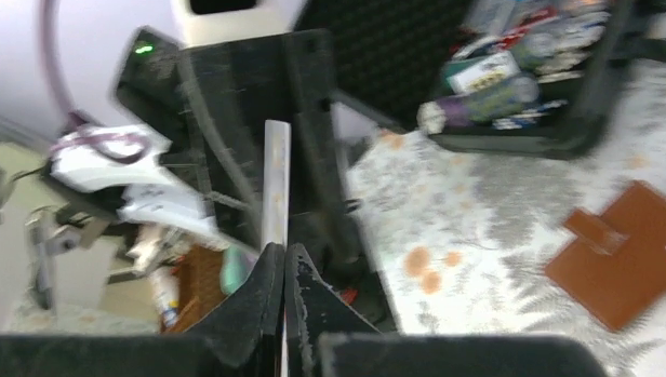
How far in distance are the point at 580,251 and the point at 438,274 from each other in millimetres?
191

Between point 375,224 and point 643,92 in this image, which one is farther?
point 375,224

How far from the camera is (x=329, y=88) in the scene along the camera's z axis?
0.24 meters

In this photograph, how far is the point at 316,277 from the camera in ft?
0.35

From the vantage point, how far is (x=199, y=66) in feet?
0.73

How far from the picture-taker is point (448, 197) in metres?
0.61

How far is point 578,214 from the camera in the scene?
1.313 ft

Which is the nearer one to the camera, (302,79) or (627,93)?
(302,79)

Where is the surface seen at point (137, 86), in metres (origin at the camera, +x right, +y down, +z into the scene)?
(-0.131, -0.068, 0.301)

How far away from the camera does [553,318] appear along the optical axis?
44.1cm

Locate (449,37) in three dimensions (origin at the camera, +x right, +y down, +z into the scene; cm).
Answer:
(15.5, -20.5, 65.0)

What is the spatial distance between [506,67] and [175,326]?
76.3 centimetres

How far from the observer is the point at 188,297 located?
0.96 metres

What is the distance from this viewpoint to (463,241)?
0.56 metres

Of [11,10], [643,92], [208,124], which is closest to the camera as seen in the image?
[208,124]

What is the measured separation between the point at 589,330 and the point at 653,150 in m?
0.17

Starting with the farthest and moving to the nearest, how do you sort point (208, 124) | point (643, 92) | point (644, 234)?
point (643, 92) > point (644, 234) > point (208, 124)

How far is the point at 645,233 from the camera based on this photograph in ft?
1.25

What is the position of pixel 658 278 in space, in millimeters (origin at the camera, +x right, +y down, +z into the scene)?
(247, 68, 377)

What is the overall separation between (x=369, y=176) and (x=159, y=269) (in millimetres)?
548

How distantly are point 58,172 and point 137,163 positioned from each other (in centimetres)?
11.8

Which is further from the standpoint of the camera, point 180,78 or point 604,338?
point 604,338

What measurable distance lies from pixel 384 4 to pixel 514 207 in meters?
0.31
